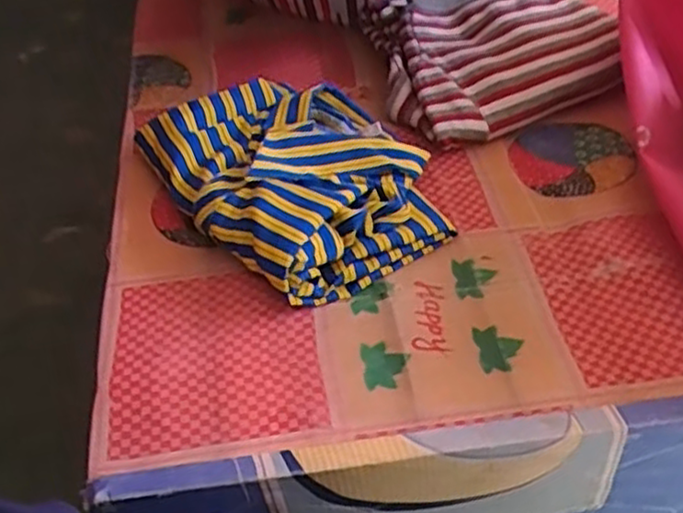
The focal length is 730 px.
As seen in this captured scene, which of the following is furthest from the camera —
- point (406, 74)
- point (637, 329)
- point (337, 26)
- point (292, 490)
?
point (337, 26)

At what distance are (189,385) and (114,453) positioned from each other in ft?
0.215

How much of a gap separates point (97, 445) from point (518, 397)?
275 millimetres

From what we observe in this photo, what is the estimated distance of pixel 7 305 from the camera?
1240 millimetres

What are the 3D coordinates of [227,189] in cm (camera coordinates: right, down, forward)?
(-8.9, -5.2, 57.0)

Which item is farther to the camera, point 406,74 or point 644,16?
point 406,74

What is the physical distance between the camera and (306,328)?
0.529 m

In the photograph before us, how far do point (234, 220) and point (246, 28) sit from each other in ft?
1.168

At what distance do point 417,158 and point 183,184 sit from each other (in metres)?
0.198

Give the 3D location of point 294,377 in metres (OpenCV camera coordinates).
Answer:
(-0.032, 0.083, 0.498)

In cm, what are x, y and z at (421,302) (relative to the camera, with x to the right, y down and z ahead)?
(5.9, 3.4, 53.9)

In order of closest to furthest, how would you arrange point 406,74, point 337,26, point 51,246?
point 406,74 → point 337,26 → point 51,246

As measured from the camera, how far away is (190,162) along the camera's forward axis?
61.1cm

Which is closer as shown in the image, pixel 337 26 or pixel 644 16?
pixel 644 16

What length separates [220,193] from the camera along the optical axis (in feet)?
1.865

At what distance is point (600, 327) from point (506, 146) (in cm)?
21.0

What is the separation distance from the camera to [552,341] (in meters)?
0.510

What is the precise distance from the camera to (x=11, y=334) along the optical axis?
1.230 metres

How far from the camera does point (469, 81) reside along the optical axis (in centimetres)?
67.4

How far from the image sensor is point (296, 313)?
1.752 ft

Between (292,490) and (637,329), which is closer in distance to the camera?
(292,490)

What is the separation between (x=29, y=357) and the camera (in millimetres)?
1237

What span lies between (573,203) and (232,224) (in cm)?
28.1
